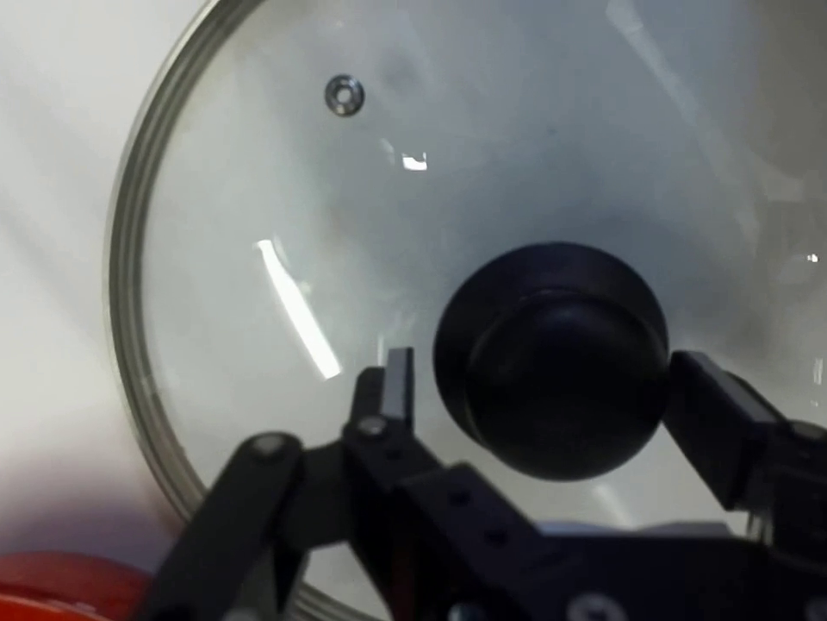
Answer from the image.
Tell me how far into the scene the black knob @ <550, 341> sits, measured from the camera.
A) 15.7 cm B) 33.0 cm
A)
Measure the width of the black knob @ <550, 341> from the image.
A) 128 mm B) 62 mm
B)
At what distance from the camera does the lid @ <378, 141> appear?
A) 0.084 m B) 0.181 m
B)
